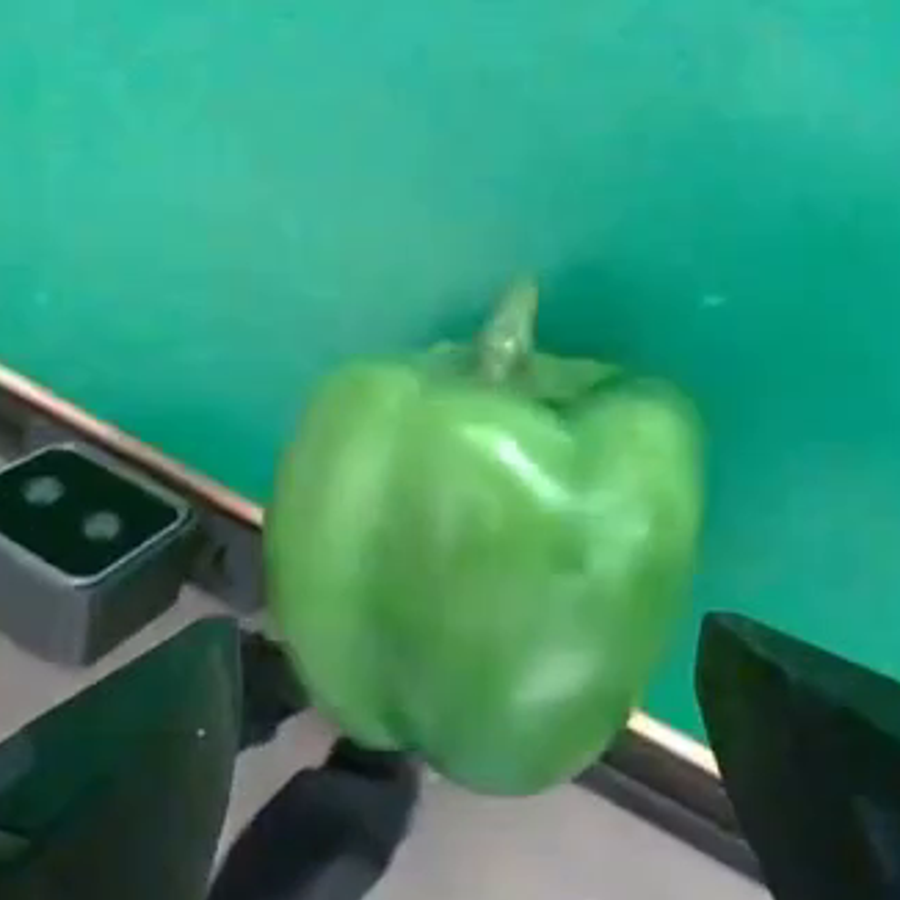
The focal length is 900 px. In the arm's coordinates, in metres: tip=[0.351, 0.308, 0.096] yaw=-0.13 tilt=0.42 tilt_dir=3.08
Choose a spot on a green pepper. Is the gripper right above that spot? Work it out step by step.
Green pepper: at (484, 575)
Spot straight below the gripper: (544, 554)
Gap right in the image ≈ -0.009 m
Gap up in the image ≈ -0.004 m
Image right, in the arm's axes = (cos(yaw), sin(yaw)) = (cos(-0.13), sin(-0.13)) = (0.992, -0.130)
Image up, in the arm's axes = (-sin(yaw), cos(yaw)) = (0.130, 0.992)
Move = gap right × image right + gap up × image up = -0.009 × (0.992, -0.130) + (-0.004) × (0.130, 0.992) = (-0.009, -0.003) m
Target = tip + move = (0.351, 0.308) + (-0.009, -0.003) = (0.342, 0.305) m
Length of the move = √((-0.009)² + (-0.003)²) = 0.009 m
Lined up (within 0.02 m)? 0.009 < 0.02, so yes
